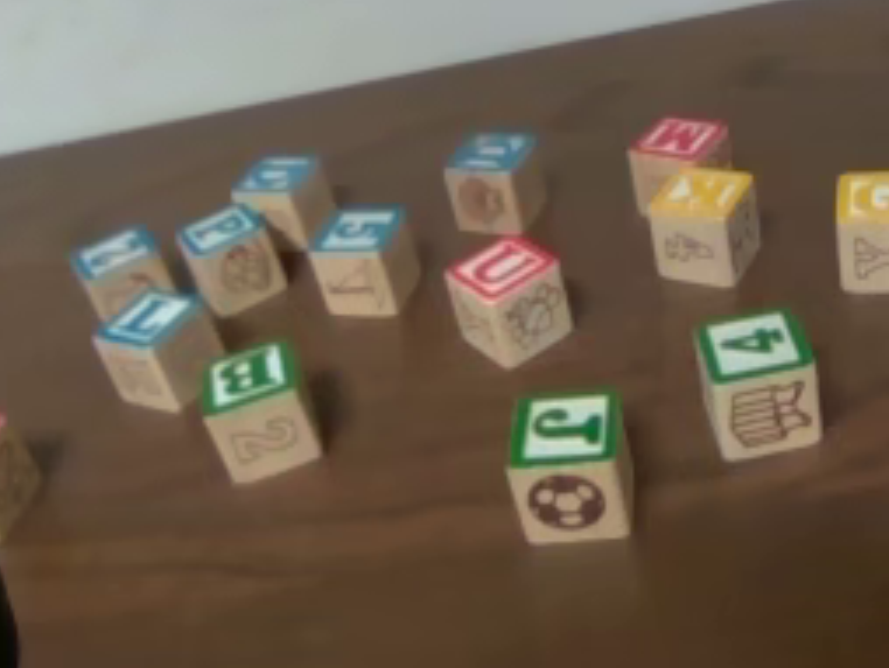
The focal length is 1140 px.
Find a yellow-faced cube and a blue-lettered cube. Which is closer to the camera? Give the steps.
Yellow-faced cube: at (701, 211), depth ~ 39.8 cm
Blue-lettered cube: at (229, 250), depth ~ 44.2 cm
Comparison: 39.8 < 44.2
Answer: yellow-faced cube
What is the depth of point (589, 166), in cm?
50.4
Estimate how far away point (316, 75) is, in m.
0.63
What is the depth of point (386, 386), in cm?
39.7
